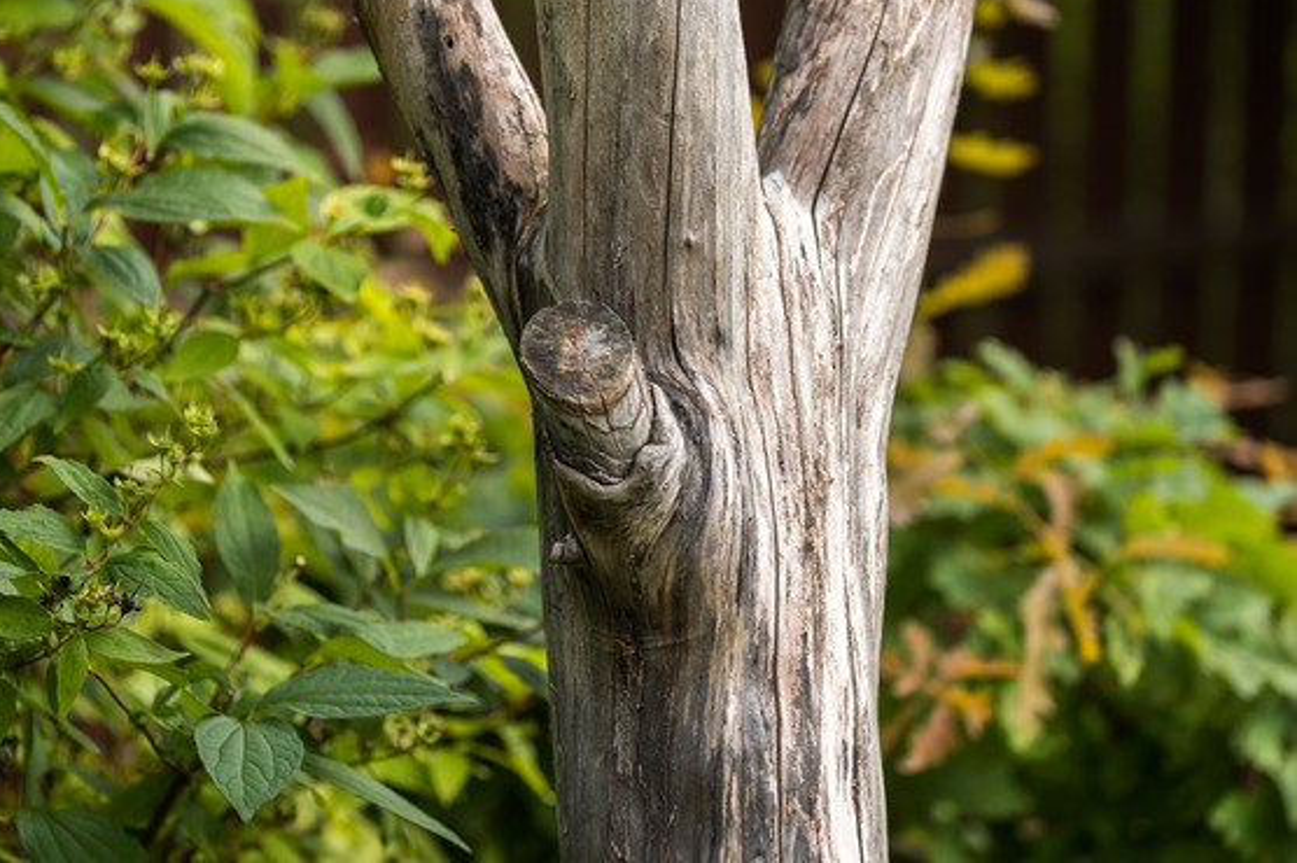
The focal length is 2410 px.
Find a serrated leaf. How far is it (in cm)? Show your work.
Position in the image: (358, 691)
Edge pixels: (262, 698), (456, 691)
Apparent span = sqrt((456 - 262)**2 + (698 - 691)**2) = 194 px
Actual span ~ 7.7 cm
Depth = focal length * actual span / apparent span = 2410 * 7.7 / 194 = 95.7 cm
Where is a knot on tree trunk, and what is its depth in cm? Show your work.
Position in the image: (603, 425)
Edge pixels: (563, 304), (640, 542)
Apparent span = sqrt((640 - 563)**2 + (542 - 304)**2) = 250 px
Actual span ~ 9.3 cm
Depth = focal length * actual span / apparent span = 2410 * 9.3 / 250 = 89.7 cm
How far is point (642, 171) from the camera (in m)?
0.929
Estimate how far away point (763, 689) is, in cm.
93.2
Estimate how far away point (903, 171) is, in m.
1.028
